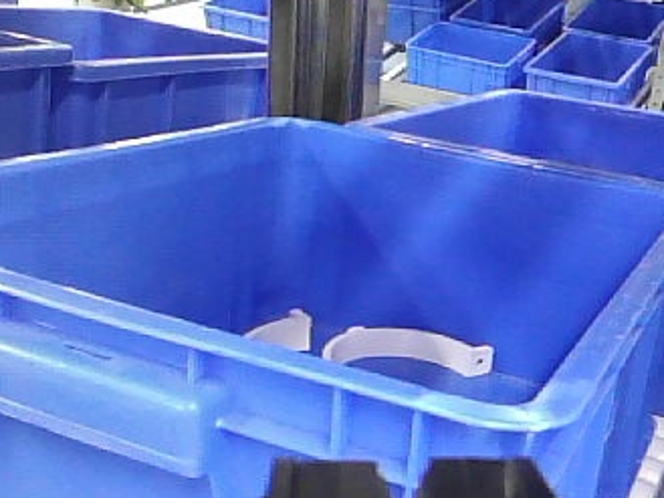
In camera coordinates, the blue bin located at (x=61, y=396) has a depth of 339mm.
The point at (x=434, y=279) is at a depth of 724mm.
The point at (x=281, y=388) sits 315mm from the camera.
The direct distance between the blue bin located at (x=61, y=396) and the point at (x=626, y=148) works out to 877mm.
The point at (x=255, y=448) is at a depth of 325mm.
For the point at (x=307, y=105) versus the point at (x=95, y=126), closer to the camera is the point at (x=95, y=126).
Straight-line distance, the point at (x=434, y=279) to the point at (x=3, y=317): 412mm.
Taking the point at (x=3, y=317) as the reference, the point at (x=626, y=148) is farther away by 734mm.
